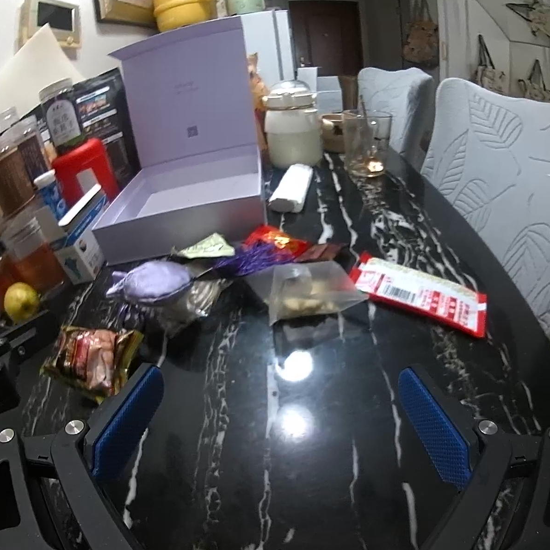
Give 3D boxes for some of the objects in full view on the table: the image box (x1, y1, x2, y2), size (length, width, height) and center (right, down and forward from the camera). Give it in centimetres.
- clear plastic pouch: [247, 261, 368, 325]; [8.3, 4.8, 4.5]; [2.5, 1.3, 23.1] cm

